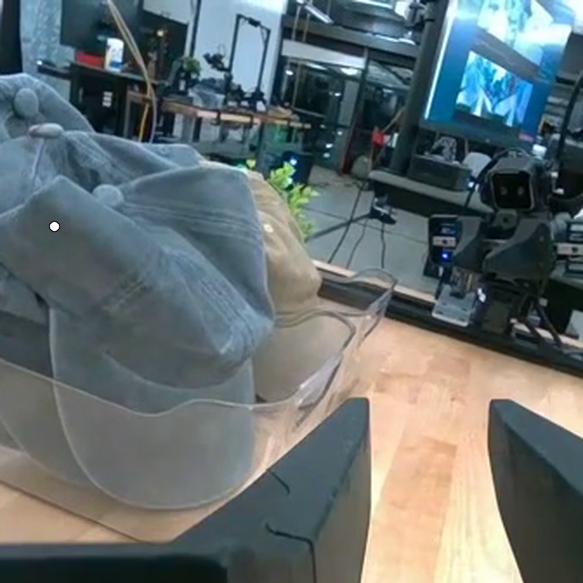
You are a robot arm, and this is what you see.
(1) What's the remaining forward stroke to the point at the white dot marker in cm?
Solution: About 14.2 centimetres.
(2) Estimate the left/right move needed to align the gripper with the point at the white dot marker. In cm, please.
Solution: Left 14.6 centimetres.
